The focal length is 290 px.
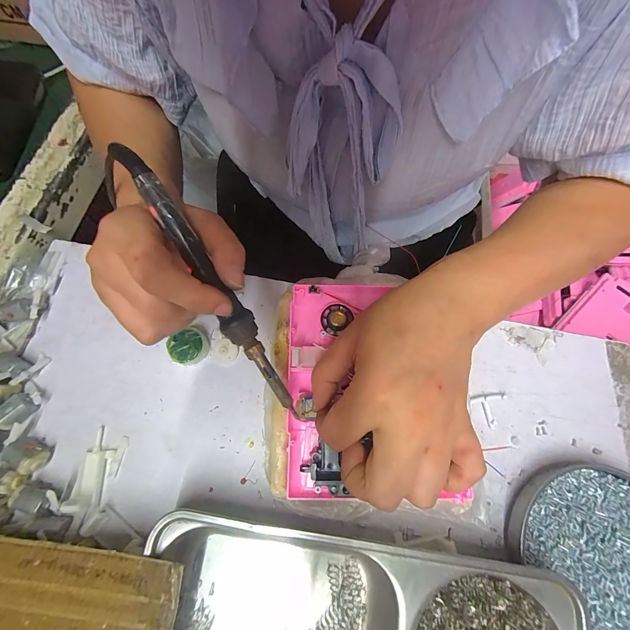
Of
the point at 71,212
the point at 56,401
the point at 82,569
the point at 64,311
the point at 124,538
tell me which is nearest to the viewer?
the point at 82,569

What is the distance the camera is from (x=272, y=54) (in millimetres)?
184

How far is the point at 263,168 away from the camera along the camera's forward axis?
26.4cm

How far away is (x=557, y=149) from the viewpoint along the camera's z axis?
0.675 ft

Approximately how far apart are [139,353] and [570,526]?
1.290ft

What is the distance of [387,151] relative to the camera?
21.8cm

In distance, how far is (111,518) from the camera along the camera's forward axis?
22.8 cm

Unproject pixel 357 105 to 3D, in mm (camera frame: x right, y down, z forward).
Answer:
(28, -135, 188)

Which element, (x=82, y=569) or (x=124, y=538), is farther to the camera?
(x=124, y=538)

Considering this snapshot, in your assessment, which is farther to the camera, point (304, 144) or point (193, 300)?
point (304, 144)

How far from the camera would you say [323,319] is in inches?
9.97

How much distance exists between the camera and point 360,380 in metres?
0.160

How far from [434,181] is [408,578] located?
0.289 metres

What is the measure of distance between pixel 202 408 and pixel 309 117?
0.244m

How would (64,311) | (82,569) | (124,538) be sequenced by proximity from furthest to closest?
1. (64,311)
2. (124,538)
3. (82,569)

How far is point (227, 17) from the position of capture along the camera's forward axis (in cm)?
16.1

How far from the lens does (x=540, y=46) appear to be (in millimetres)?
158

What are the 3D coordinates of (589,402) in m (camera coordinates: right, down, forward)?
(0.255, 0.081, 0.271)

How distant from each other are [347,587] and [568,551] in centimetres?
17.2

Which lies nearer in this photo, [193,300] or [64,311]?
[193,300]

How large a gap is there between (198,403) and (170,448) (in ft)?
0.135

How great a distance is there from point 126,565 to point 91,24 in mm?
384

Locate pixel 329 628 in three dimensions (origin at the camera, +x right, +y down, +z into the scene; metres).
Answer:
(0.010, 0.221, 0.206)
